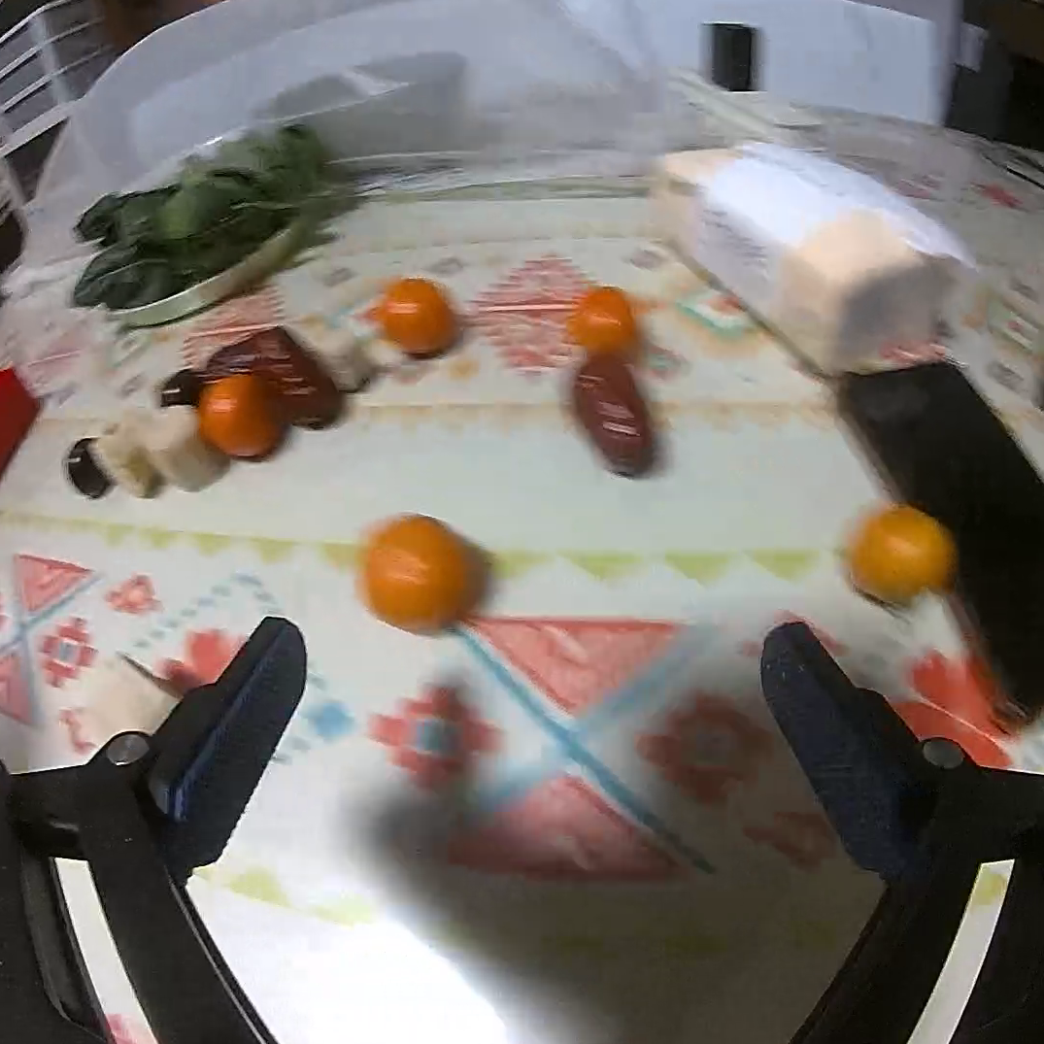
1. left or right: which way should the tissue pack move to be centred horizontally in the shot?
left
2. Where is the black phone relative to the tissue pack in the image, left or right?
right
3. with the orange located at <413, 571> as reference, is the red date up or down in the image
up
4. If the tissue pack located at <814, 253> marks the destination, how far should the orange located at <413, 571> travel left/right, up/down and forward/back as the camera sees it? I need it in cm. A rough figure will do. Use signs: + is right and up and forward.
(15, 11, 4)
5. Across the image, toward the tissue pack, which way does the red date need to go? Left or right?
right
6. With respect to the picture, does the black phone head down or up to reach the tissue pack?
up
